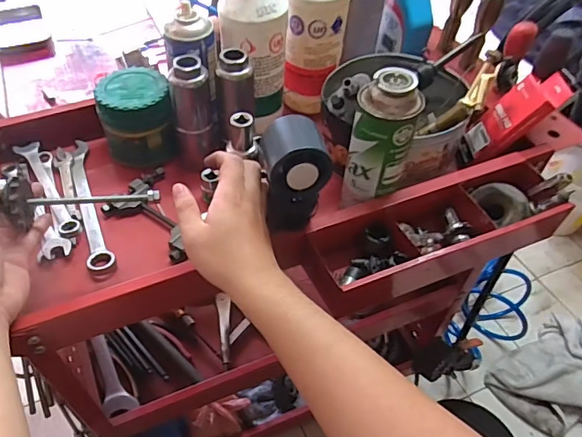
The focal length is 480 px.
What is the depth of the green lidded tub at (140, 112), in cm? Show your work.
Edges: (139, 66), (138, 169)
Actual size parallel to the image plane ≈ 14.0 cm
Size in pixels = √((139 - 138)² + (169 - 66)²) = 103 px
Depth = focal length × actual size / size in pixels = 480 × 14.0 / 103 = 65.2 cm
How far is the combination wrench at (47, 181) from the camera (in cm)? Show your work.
Edges: (27, 144), (77, 236)
Actual size parallel to the image plane ≈ 13.8 cm
Size in pixels = √((77 - 27)² + (236 - 144)²) = 105 px
Depth = focal length × actual size / size in pixels = 480 × 13.8 / 105 = 63.1 cm
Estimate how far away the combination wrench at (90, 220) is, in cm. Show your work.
Edges: (80, 141), (103, 276)
Actual size parallel to the image plane ≈ 17.9 cm
Size in pixels = √((103 - 80)² + (276 - 141)²) = 137 px
Depth = focal length × actual size / size in pixels = 480 × 17.9 / 137 = 62.7 cm
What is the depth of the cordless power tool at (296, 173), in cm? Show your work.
Edges: (289, 114), (302, 229)
Actual size parallel to the image plane ≈ 11.8 cm
Size in pixels = √((302 - 289)² + (229 - 114)²) = 116 px
Depth = focal length × actual size / size in pixels = 480 × 11.8 / 116 = 48.8 cm
